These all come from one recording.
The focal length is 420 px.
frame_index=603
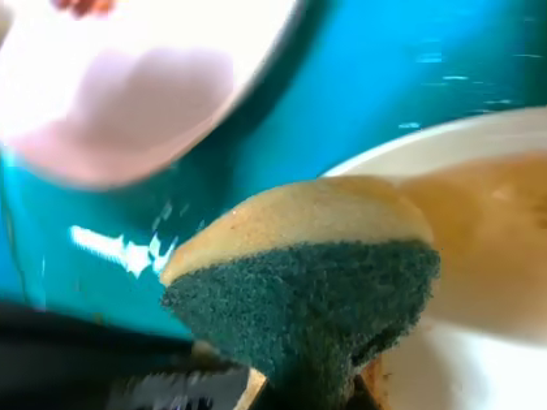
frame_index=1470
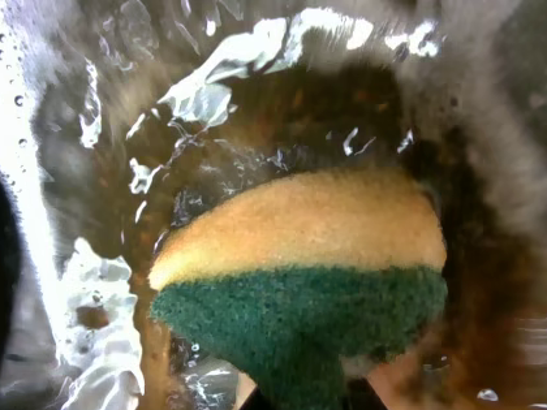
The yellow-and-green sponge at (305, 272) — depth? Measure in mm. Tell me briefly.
About 75 millimeters from the camera.

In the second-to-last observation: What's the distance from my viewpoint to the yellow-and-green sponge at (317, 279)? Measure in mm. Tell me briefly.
Close to 69 millimeters.

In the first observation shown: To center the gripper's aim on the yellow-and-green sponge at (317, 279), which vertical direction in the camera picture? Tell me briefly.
Nudge it up.

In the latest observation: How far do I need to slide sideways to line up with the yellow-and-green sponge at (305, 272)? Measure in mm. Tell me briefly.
Roughly 1 millimeter left for the yellow-and-green sponge at (305, 272).

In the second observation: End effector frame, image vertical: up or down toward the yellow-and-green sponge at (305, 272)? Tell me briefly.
Shift up, then it points at the yellow-and-green sponge at (305, 272).

